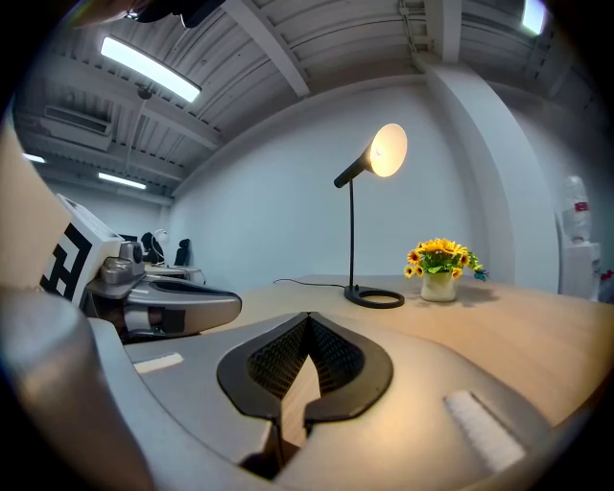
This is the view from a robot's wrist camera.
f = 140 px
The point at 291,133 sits 145 cm from the camera.
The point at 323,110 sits 130 cm from the camera.
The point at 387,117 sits 98 cm from the camera.
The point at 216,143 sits 215 cm from the camera.
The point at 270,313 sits 33 cm from the camera.
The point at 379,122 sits 101 cm from the camera.
